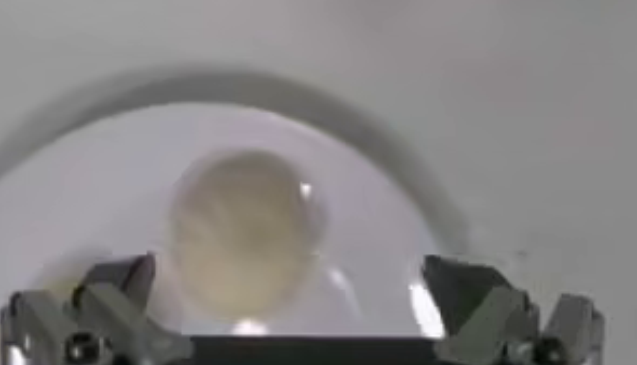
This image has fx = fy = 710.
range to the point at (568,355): 6.3 in
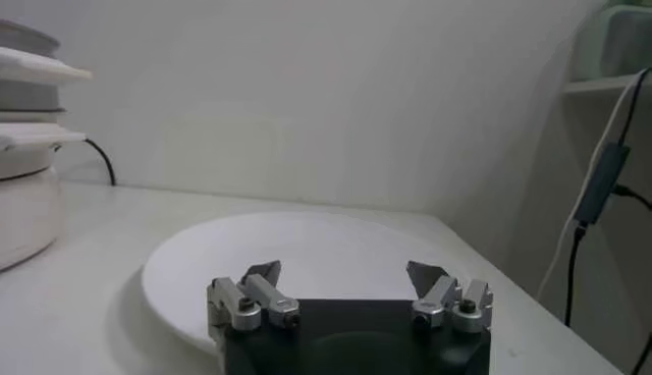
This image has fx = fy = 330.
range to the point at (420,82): 25.0 in
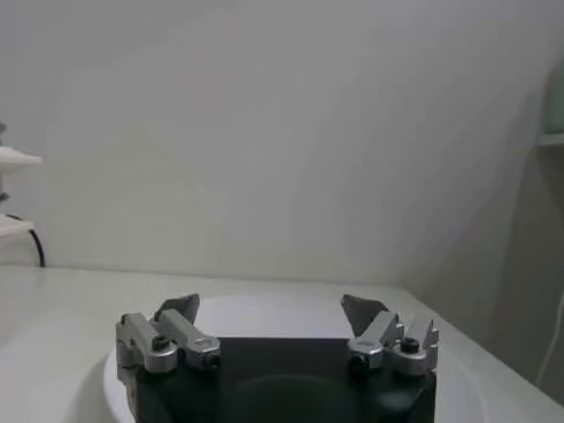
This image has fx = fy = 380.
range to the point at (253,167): 25.5 in
